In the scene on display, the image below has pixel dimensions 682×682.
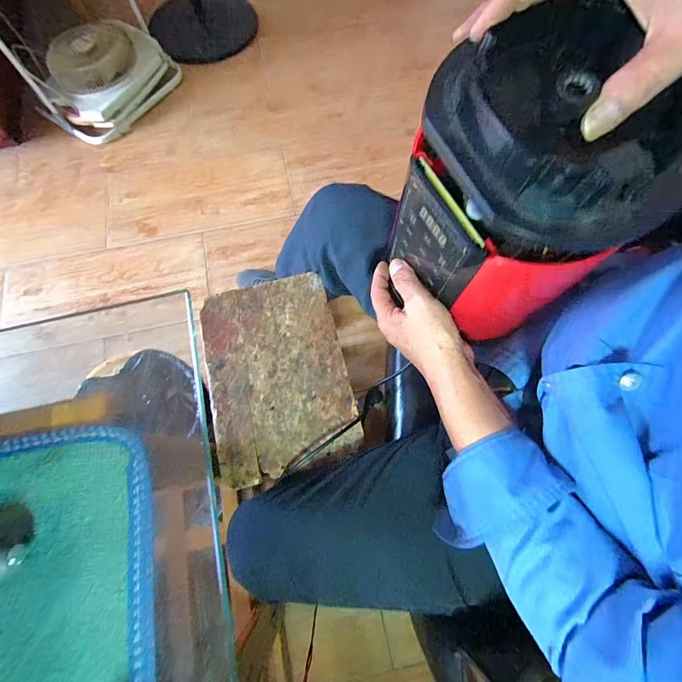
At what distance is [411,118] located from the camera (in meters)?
1.280

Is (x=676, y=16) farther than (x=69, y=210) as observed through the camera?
No

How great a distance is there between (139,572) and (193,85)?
1.637m

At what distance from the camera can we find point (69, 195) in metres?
1.148

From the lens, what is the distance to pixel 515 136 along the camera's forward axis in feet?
0.750

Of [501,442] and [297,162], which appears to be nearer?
[501,442]

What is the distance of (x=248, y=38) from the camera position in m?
1.369

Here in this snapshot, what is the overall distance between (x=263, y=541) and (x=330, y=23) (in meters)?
1.836

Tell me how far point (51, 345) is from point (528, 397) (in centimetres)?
113.6

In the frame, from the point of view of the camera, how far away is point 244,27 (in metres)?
1.337

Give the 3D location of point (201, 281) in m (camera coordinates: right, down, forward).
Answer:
(-0.426, -0.182, 1.060)

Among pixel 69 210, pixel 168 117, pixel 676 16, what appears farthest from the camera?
pixel 168 117

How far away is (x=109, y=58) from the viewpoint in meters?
1.197

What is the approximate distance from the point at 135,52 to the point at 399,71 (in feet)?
3.208

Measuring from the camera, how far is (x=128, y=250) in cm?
108.4

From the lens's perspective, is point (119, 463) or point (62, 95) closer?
point (119, 463)

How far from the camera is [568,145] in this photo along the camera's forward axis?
227 millimetres

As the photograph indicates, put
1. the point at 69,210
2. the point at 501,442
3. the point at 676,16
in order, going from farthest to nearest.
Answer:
the point at 69,210 > the point at 501,442 > the point at 676,16

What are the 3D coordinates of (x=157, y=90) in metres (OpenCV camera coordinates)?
(-0.675, -0.921, 1.280)

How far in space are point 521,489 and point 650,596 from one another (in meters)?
0.089

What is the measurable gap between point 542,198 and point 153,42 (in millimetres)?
1667

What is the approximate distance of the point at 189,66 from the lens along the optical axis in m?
1.356

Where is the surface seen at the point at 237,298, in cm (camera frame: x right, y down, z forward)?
(-18.5, -7.7, 62.3)
